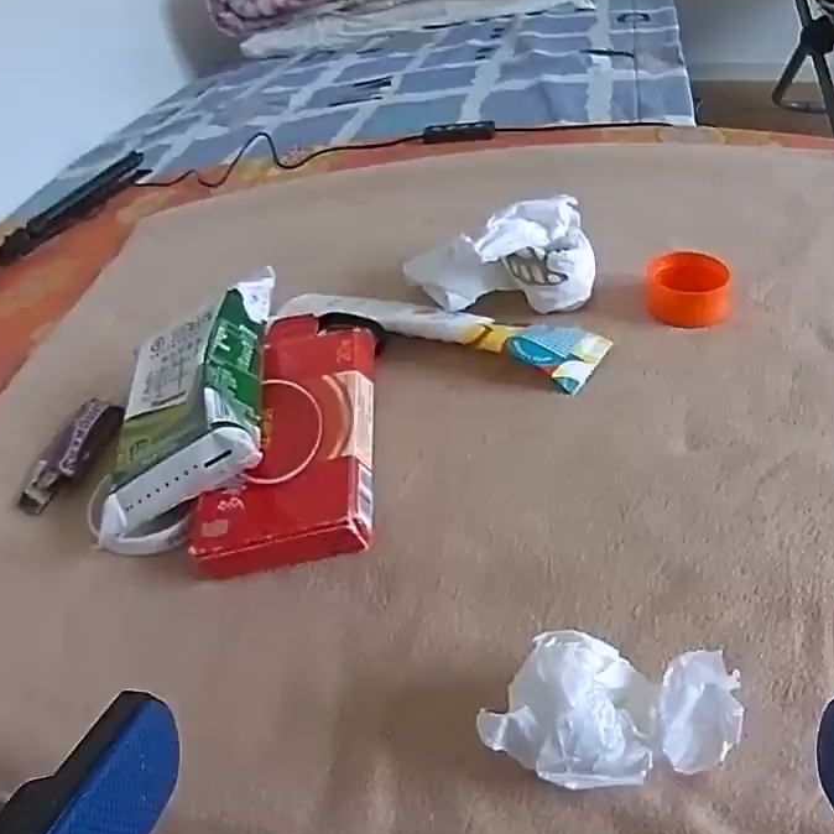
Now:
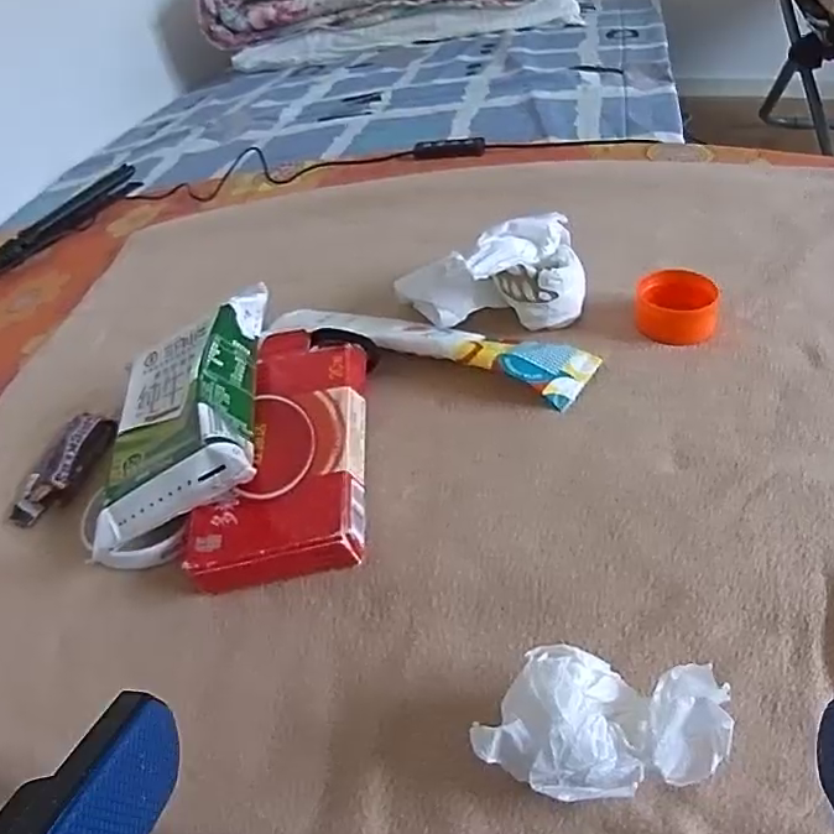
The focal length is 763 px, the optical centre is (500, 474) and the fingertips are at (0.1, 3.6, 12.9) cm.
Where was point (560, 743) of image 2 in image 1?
[568, 730]
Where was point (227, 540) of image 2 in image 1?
[233, 525]
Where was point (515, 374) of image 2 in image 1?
[524, 357]
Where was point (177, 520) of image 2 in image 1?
[183, 505]
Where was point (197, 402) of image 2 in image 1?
[203, 387]
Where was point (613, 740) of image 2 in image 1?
[621, 727]
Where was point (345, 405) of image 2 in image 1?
[353, 389]
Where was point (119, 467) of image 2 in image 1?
[126, 452]
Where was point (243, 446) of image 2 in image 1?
[249, 430]
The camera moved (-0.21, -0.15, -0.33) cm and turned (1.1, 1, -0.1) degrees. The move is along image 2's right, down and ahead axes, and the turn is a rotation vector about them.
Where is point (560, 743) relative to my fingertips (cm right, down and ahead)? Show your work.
Same point in image 1: (568, 730)
Lens distortion: small
Corrected for the turn = (568, 730) rotated by (-1.1, -1, 0.1) degrees = (555, 746)
Disparity in x = 555 - 560 = -5 px, too small to triangulate
Depth ≈ 21.4 cm
Right of the camera ≈ 1.8 cm
Down from the camera ≈ 7.9 cm
Offset = (right, down, depth) - fingertips = (1.8, 7.9, 21.4) - (0.1, 3.6, 12.9) = (1.7, 4.3, 8.5) cm
Would the fingertips close on that exact spot? no
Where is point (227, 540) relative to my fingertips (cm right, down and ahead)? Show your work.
Same point in image 1: (233, 525)
Lens distortion: too large to triangulate
Depth ≈ 30.7 cm
Right of the camera ≈ -11.5 cm
Down from the camera ≈ 2.8 cm
Offset = (right, down, depth) - fingertips = (-11.5, 2.8, 30.7) - (0.1, 3.6, 12.9) = (-11.6, -0.8, 17.8) cm
Would the fingertips close on that exact spot? no
